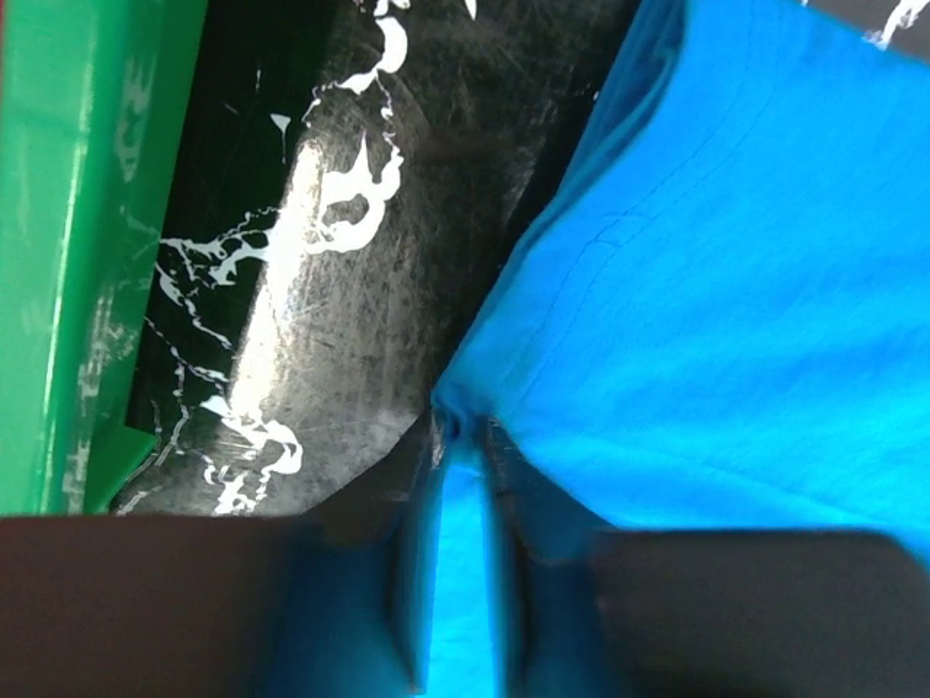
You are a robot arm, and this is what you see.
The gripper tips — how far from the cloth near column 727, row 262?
0.078 metres
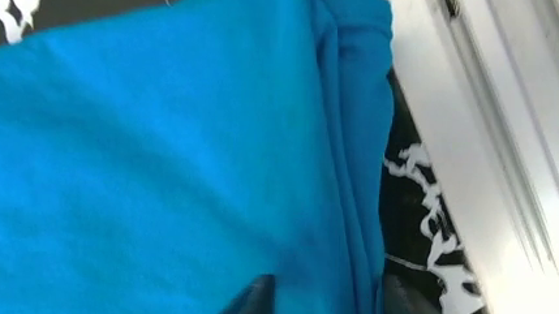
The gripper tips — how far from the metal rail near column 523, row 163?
0.075 metres
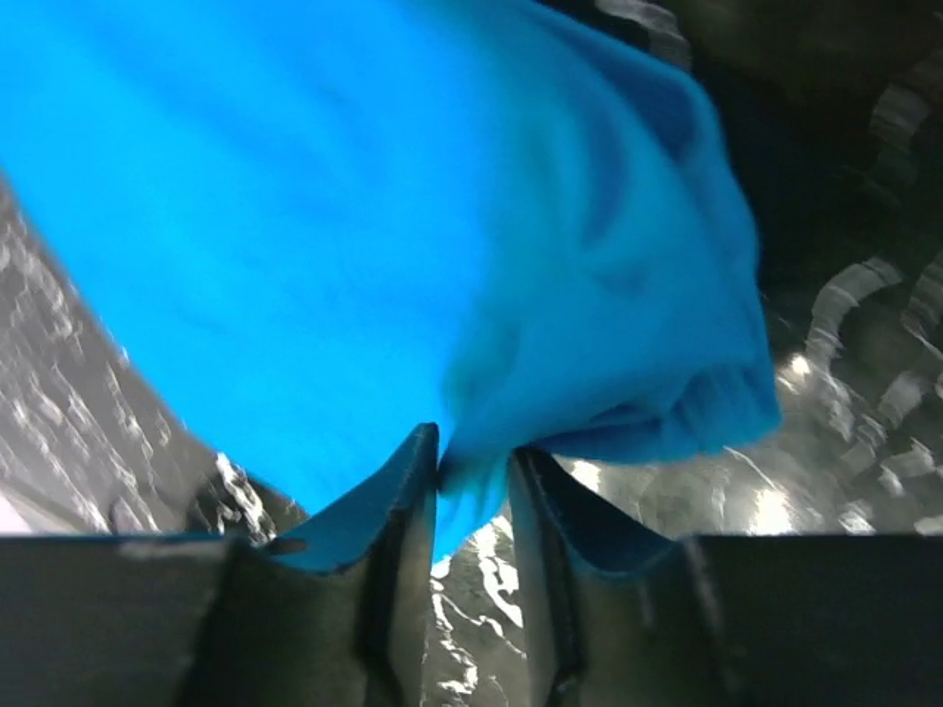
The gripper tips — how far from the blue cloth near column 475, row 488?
0.014 metres
